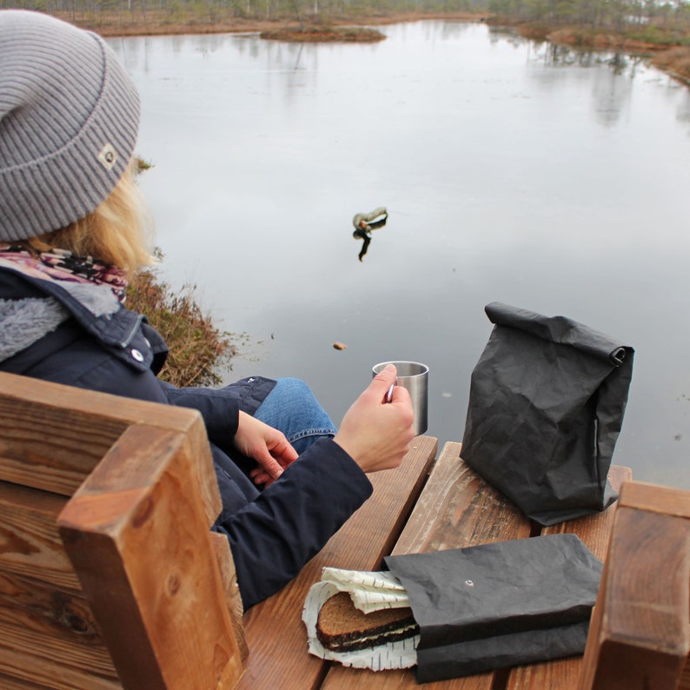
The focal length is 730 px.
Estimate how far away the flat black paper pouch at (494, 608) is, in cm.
111.7
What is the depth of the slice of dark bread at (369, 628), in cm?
111.8
